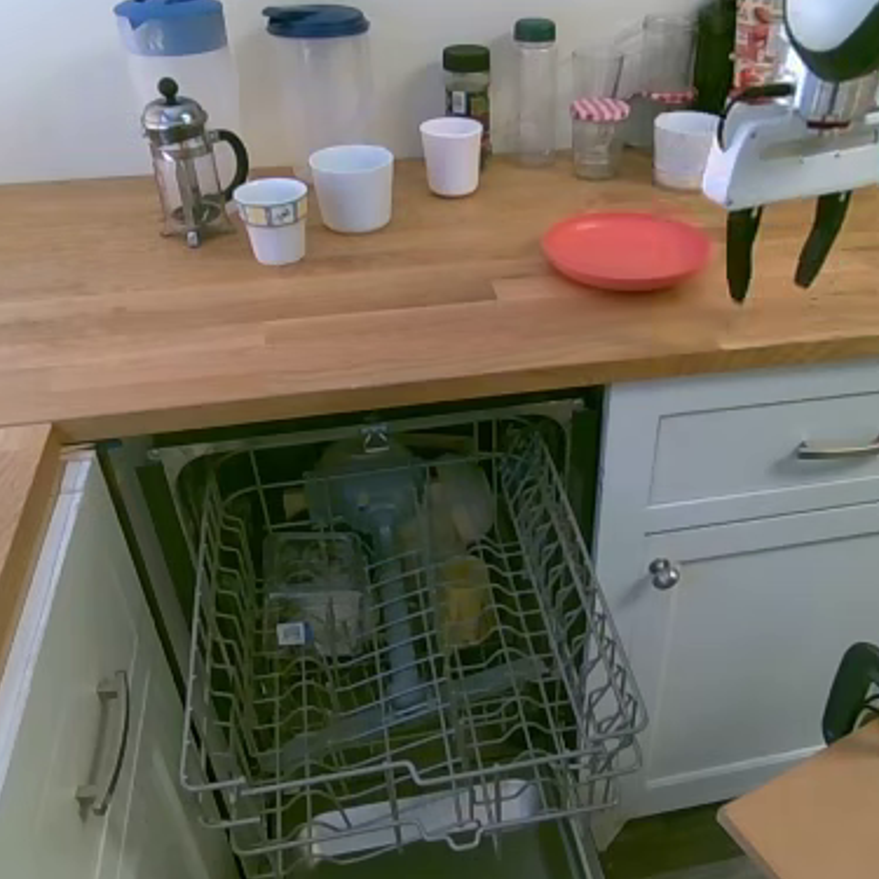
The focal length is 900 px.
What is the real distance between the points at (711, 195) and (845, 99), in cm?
12.4
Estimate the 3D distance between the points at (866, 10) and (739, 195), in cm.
19.9
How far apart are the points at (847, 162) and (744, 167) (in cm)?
12.1
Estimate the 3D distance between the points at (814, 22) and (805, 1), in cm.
1.6
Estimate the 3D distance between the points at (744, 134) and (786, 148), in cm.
5.5
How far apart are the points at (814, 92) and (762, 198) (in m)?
0.090
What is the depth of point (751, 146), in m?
0.738
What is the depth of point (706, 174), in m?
0.767
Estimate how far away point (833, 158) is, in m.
0.790
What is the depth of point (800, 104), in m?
0.736
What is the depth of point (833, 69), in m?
0.614
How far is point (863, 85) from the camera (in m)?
0.724
